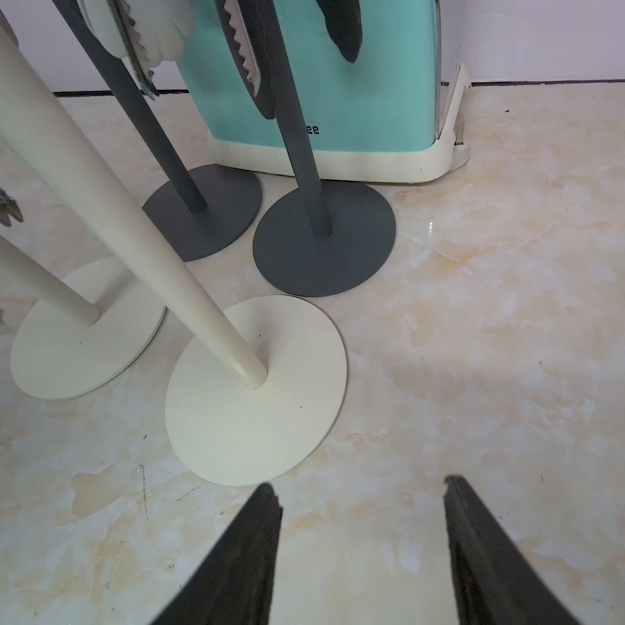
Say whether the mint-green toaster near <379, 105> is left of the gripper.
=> no
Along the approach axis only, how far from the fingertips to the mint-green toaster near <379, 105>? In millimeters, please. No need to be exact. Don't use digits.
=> two hundred seventy-one millimetres
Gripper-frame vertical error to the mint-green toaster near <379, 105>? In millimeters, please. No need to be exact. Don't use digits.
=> up by ninety-three millimetres
